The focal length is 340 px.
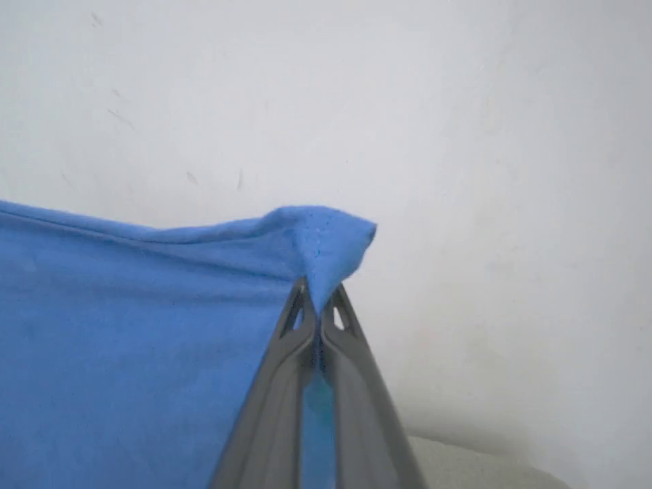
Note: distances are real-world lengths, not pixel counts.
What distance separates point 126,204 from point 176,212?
7.8cm

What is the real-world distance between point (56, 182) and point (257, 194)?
11.91 inches

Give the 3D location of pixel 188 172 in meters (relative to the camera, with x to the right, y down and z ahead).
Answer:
(-0.165, -0.086, 0.398)

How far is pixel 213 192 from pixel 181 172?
0.04 m

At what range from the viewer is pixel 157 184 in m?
0.42

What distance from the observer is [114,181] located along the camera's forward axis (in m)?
0.43

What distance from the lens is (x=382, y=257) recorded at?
0.41 meters

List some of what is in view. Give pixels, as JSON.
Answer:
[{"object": "garment", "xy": [91, 326]}]

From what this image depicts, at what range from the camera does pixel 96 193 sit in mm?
448

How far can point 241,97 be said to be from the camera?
341 millimetres

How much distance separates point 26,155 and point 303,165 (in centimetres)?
39.7

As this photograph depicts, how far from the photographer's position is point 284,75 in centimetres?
32.2

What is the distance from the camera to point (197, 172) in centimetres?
39.6

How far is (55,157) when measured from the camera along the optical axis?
17.06 inches

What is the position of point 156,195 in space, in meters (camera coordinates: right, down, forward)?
(-0.219, -0.063, 0.427)
